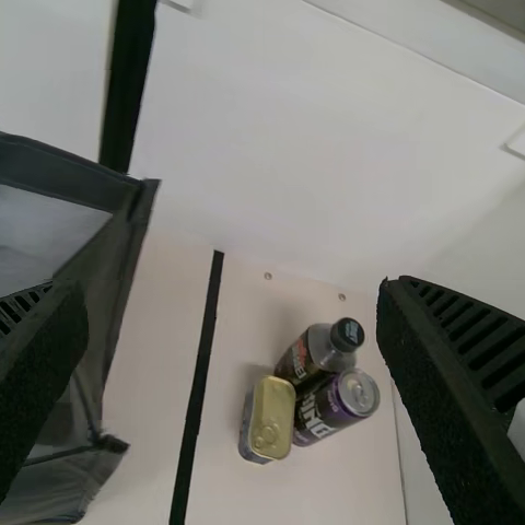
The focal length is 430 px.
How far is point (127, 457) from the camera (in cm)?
49.2
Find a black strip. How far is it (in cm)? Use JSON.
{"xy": [135, 26], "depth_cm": 42.5}
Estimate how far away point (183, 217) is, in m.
0.650
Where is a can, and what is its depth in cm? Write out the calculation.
Location: (341, 401)
Edge pixels: (320, 383), (342, 428)
Size in the image = √((342 − 320)² + (428 − 383)²) = 50 px
True size ≈ 5.6 cm
Distance = focal length × true size ÷ size in the image = 430 × 5.6 ÷ 50 = 48.2 cm
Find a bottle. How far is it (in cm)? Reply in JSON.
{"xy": [322, 352], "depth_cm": 52.2}
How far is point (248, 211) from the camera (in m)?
0.634
